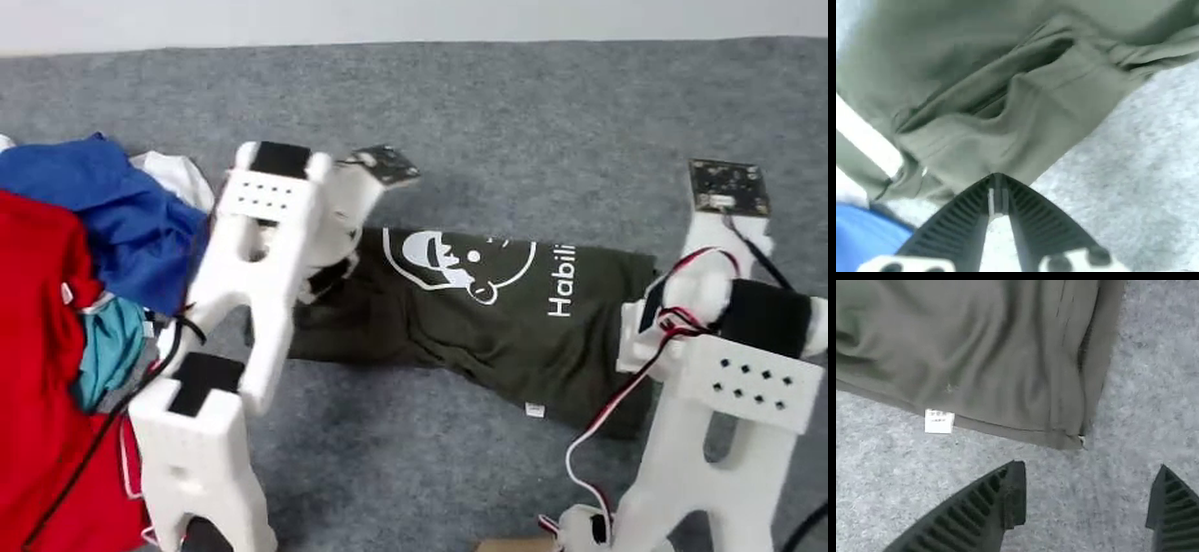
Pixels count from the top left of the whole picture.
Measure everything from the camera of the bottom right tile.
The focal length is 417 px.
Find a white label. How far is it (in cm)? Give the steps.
Pixel: (937, 421)
Edge pixels: (925, 421), (954, 423)
Size in the image = √((954 - 925)² + (423 - 421)²) = 29 px
Actual size ≈ 1.7 cm
Depth = focal length × actual size / size in the image = 417 × 1.7 / 29 = 24.4 cm
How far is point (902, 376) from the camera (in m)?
0.24
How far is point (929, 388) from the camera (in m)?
0.24
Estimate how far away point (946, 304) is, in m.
0.23
